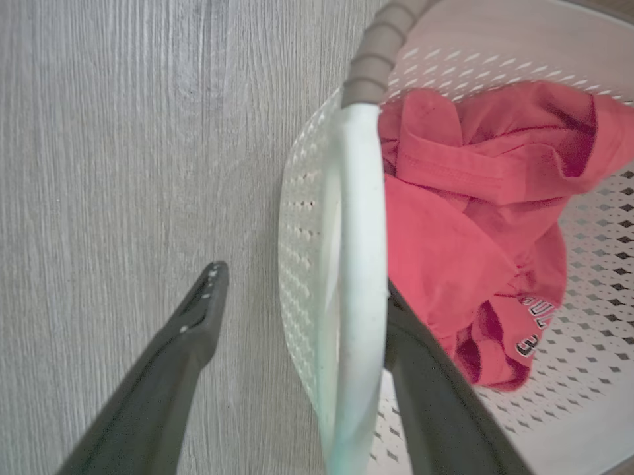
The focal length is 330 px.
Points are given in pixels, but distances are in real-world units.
distance between the point at 253,355 and the point at 80,105	202 mm
the point at 599,105-the point at 249,333 closer to camera	the point at 599,105
the point at 78,359 depth value	201 mm
the point at 53,208 distance from lens	184 mm
the point at 62,334 range from camera	195 mm
distance camera to the point at 80,105	181 mm
distance from camera to the point at 253,355	243 mm
